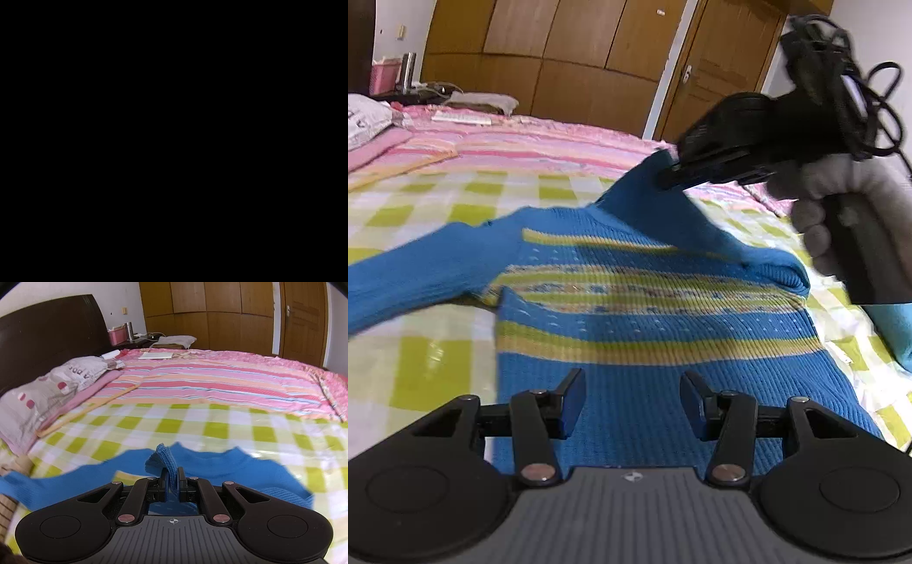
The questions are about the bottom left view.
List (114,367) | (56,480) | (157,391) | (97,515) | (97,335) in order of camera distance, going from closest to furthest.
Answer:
(97,515), (56,480), (157,391), (114,367), (97,335)

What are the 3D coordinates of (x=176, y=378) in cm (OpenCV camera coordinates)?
(0.8, -22.0, 64.4)

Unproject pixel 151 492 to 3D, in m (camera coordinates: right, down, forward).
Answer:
(-0.013, 0.035, 0.089)

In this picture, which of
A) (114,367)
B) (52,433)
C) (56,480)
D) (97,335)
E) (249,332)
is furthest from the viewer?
(249,332)

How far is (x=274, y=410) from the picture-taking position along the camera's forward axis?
40.1cm

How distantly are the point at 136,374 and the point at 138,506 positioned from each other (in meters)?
0.767

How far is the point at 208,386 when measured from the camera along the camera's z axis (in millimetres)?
553

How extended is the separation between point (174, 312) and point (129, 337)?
34.38 inches

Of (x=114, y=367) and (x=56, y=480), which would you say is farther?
(x=114, y=367)

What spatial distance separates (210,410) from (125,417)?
23.7cm

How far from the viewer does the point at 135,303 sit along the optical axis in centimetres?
153.5

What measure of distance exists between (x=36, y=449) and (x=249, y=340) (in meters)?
2.216

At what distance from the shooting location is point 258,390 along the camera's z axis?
19.84 inches

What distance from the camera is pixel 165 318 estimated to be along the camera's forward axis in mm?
1740

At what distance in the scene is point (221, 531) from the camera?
0.164 ft

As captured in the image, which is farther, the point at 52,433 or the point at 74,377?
the point at 74,377

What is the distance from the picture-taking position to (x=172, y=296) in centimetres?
150.6

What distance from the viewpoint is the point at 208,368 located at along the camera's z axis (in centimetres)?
69.6

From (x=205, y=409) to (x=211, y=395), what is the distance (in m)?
0.088

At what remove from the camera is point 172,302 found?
1569mm

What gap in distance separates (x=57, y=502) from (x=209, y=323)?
7.052 ft

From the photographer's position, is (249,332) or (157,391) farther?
(249,332)

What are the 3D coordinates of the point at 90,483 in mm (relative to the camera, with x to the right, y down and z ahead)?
(-158, 96, 262)
